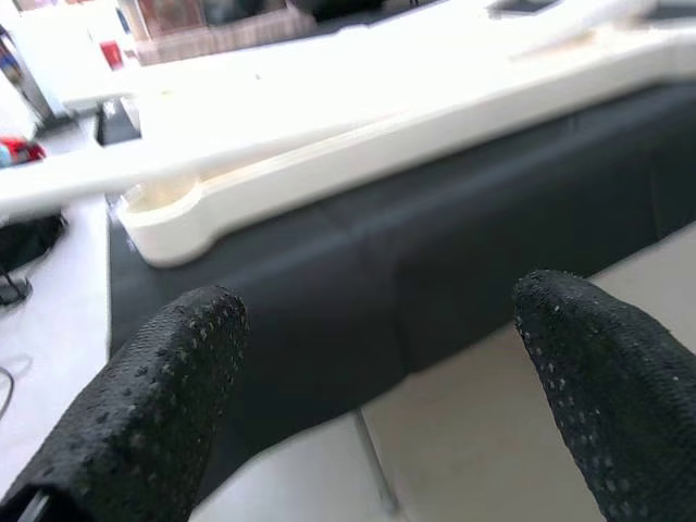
Measured from the camera, the spot at (161, 287) is 9.9 inches away.
Measured from the camera, the spot at (611, 497) is 2.7 inches away.
Measured from the camera, the spot at (394, 218) is 10.8 inches away.
Measured from the camera, the spot at (157, 337) is 2.8 inches away.
Measured from the camera, the spot at (183, 471) is 2.6 inches away.
Measured from the camera, the spot at (308, 278) is 9.7 inches away.
In this image, the depth of the spot at (667, 111) is roughly 13.0 inches.
